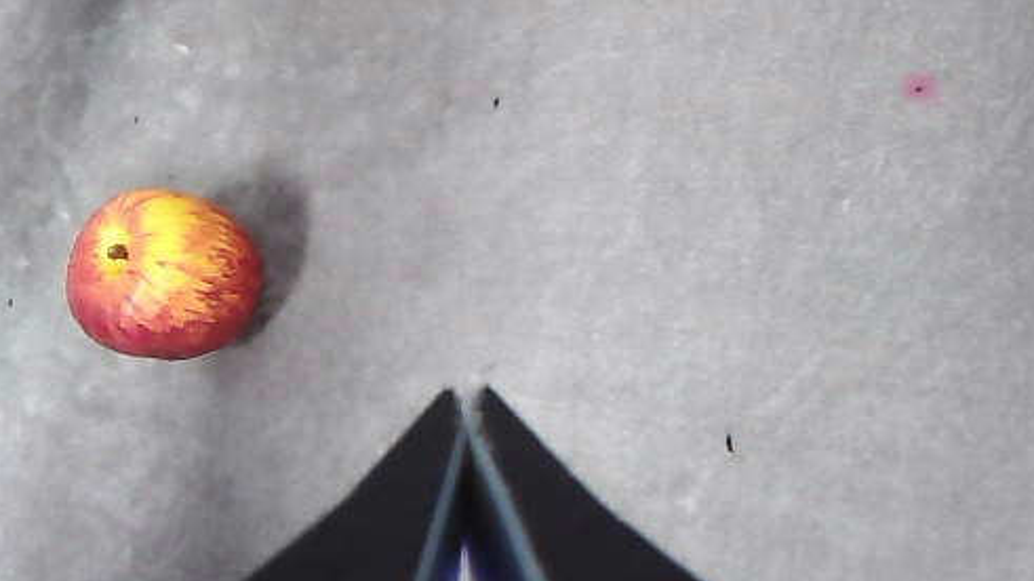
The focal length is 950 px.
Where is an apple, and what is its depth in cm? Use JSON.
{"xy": [165, 274], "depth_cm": 38.1}
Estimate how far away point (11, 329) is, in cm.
51.1
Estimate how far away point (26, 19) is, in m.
0.572
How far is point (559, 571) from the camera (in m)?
0.083
